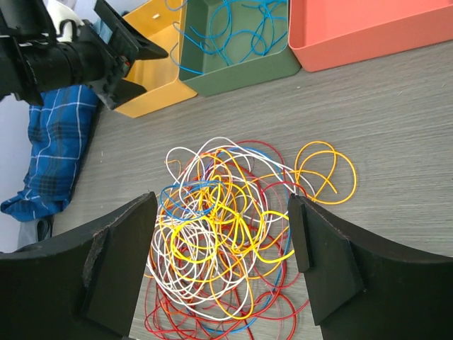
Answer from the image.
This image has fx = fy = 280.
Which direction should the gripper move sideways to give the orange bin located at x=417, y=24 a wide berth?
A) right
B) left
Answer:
B)
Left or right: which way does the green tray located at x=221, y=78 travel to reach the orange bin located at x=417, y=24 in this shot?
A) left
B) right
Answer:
B)
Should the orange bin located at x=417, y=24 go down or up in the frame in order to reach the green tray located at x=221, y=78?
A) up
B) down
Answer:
B)
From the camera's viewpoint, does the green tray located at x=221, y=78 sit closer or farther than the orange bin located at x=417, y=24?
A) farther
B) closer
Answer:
A)
